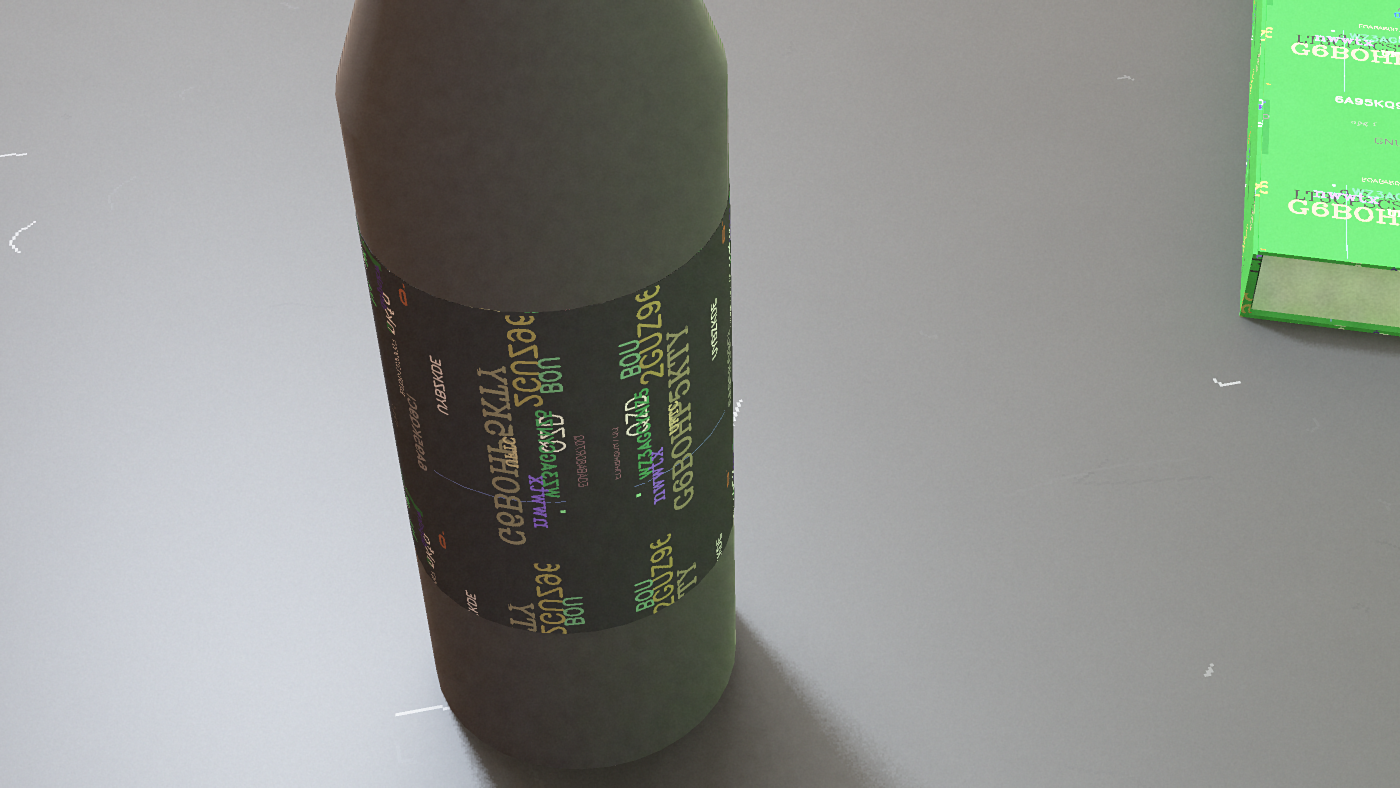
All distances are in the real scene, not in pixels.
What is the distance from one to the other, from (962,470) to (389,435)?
0.415ft

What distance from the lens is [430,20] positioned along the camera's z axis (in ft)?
0.927

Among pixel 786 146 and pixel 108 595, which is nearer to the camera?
pixel 108 595

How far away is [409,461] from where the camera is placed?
34.7 cm

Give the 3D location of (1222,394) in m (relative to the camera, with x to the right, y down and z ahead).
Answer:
(0.117, 0.000, 0.455)

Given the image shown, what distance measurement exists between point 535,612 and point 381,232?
80 millimetres

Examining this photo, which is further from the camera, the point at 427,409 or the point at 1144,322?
the point at 1144,322

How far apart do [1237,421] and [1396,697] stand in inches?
3.08

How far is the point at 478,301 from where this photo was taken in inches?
12.02

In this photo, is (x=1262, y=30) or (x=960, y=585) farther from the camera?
(x=1262, y=30)

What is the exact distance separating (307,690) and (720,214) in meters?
0.143

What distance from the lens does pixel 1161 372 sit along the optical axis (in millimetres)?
460

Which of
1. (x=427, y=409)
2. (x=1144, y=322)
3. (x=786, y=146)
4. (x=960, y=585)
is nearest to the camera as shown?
(x=427, y=409)

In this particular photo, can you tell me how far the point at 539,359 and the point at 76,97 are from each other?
28.6 centimetres

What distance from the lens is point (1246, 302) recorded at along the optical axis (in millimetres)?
470

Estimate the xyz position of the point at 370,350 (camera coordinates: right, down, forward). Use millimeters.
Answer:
(-76, -10, 471)

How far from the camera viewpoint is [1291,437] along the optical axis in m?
0.444

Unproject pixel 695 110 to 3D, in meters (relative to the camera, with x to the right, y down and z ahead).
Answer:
(-0.001, -0.042, 0.298)

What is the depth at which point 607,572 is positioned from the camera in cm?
34.7

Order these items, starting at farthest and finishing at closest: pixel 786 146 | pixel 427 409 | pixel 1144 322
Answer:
pixel 786 146, pixel 1144 322, pixel 427 409

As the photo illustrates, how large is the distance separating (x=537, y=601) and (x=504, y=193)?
89mm

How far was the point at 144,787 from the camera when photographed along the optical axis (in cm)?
38.4

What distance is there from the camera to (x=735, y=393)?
0.458 meters
